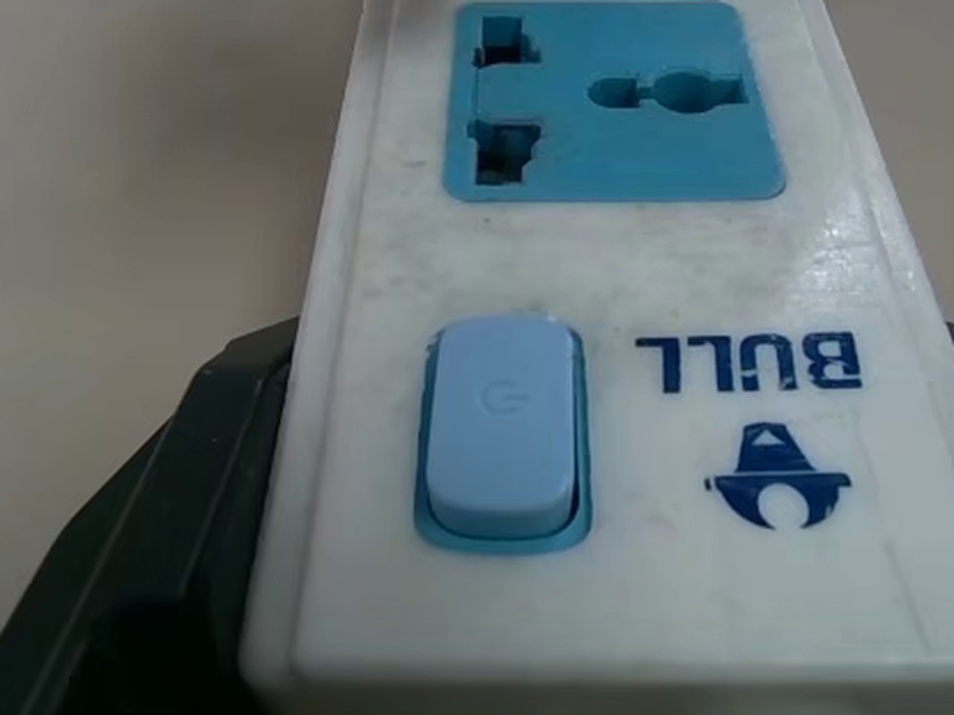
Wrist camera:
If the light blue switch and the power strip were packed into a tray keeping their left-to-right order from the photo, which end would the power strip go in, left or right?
right
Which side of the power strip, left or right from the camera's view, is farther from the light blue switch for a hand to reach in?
right
